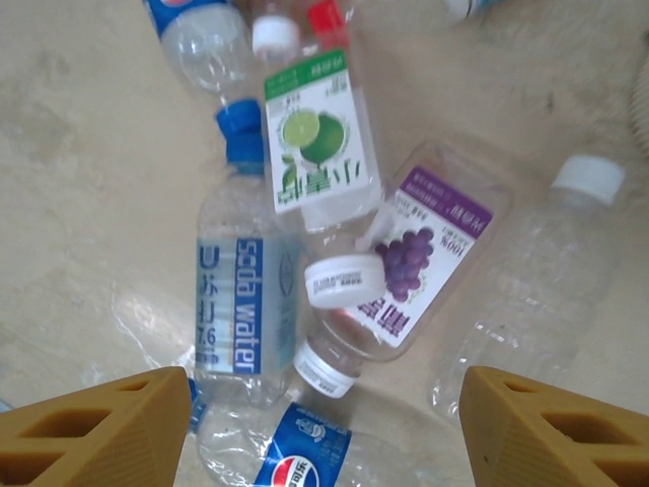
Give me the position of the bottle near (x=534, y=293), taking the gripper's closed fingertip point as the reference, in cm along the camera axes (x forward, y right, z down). (11.2, 11.0, -0.7)
